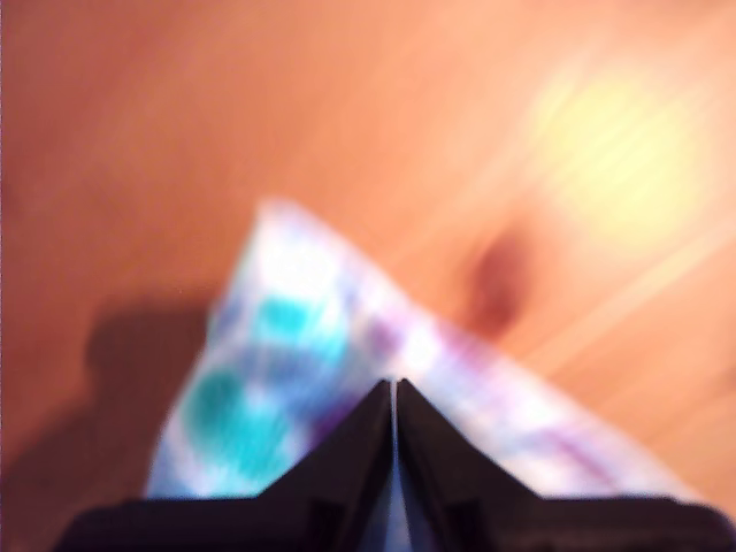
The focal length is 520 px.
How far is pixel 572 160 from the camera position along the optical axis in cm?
16.0

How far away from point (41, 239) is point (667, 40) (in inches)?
8.40

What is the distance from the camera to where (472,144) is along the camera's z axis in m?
0.16

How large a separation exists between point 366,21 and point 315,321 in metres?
0.10

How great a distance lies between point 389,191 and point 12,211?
135 millimetres

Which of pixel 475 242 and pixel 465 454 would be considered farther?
pixel 475 242

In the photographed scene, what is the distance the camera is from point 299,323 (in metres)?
0.16

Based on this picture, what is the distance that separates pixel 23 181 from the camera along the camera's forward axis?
0.18m

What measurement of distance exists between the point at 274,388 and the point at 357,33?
11.3cm

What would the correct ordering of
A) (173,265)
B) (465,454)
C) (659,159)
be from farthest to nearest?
(173,265) → (659,159) → (465,454)

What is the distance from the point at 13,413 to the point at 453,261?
17.0 centimetres

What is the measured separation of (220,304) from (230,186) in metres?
0.04

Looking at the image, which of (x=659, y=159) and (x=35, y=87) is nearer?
(x=659, y=159)

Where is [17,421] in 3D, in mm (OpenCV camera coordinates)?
(-133, 50, 192)

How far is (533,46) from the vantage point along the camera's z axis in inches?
6.20

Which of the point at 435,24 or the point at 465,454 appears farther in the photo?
the point at 435,24

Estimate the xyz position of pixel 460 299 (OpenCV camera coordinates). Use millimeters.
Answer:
(26, 4, 169)

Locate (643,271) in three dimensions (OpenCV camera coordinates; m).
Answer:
(0.081, -0.004, 0.161)

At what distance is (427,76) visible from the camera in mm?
163

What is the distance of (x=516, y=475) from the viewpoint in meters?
0.17

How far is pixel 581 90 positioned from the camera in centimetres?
15.7

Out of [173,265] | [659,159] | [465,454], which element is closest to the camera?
[465,454]

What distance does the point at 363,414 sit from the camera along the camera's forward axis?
0.11m
